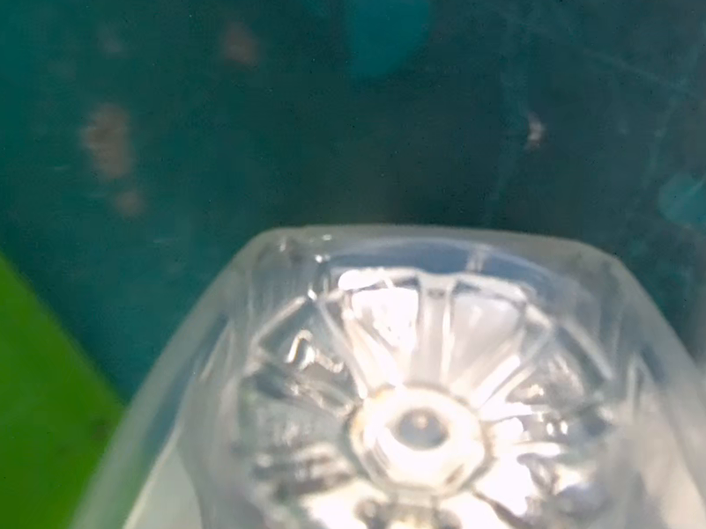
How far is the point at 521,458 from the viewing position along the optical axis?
0.098 metres

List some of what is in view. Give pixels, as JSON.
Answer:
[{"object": "small clear white-capped plastic bottle", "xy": [420, 428]}]

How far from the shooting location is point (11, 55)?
130 millimetres

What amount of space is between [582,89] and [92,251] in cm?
11.5

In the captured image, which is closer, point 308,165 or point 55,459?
point 308,165

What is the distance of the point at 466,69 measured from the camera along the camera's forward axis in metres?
0.091

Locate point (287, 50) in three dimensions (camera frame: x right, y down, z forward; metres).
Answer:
(-0.011, -0.036, 0.103)

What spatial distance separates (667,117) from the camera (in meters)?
0.083

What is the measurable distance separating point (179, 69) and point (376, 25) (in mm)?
43

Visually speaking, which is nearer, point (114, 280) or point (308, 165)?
point (308, 165)

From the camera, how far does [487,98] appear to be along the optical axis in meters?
0.092

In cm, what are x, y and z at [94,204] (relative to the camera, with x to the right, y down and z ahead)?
(-5.8, -1.4, 13.9)

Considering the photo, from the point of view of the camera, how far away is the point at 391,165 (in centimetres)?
10.4

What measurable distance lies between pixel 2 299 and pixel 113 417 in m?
0.038

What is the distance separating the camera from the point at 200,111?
11.6cm

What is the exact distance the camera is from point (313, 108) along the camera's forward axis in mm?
106
